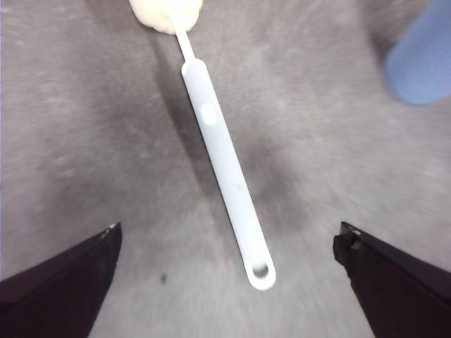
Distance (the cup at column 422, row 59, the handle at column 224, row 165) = 16.6 cm
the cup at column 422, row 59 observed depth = 23.7 cm
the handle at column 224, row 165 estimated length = 17.2 cm
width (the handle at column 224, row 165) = 1.8 cm
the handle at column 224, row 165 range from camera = 22.4 cm
